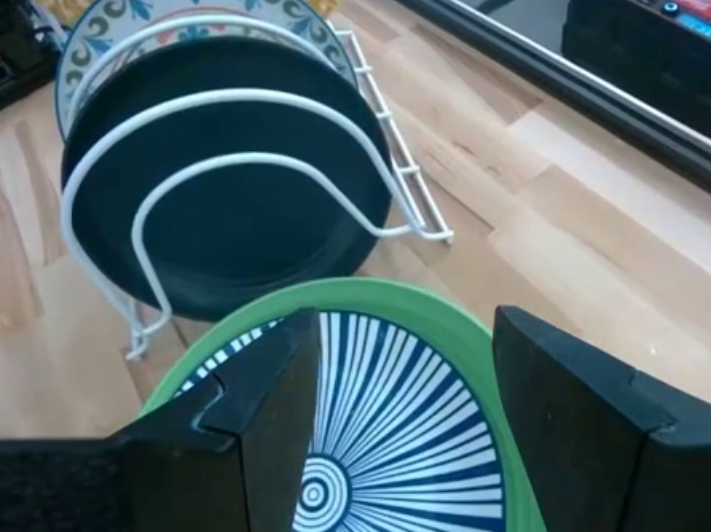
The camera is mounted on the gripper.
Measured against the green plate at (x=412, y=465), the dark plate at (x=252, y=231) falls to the left in the image.
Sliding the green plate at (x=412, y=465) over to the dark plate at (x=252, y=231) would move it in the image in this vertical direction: up.
